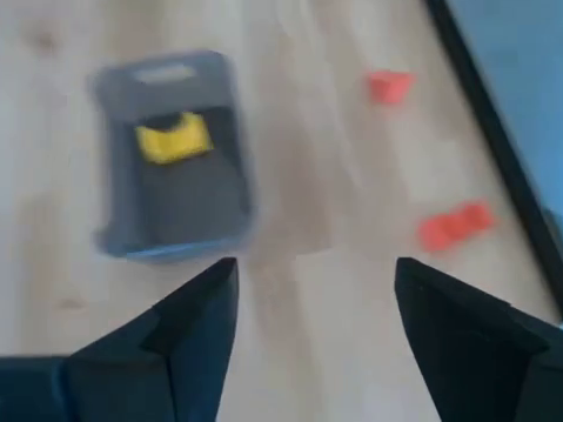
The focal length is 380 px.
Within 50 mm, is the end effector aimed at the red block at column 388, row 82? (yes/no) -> No
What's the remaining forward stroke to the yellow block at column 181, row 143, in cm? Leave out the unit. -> 32.5
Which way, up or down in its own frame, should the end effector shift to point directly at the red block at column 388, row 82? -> up
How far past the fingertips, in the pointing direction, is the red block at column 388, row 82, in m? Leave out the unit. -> 0.360
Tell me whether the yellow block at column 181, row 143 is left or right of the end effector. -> left
